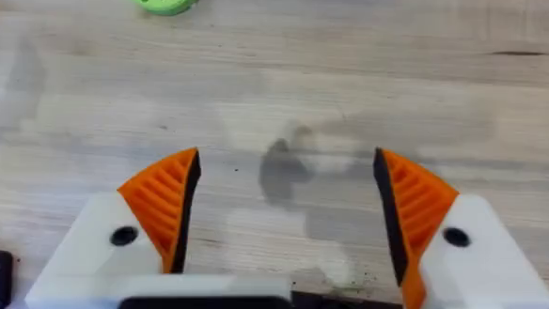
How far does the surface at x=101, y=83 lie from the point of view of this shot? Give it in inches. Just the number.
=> 15.9
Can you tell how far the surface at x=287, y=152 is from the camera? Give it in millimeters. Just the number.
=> 381
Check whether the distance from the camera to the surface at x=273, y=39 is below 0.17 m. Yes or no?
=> no
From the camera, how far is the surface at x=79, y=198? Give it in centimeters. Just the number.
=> 41.8
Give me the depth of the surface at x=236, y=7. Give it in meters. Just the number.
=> 0.377
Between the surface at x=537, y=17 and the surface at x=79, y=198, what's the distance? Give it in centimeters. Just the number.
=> 54.1
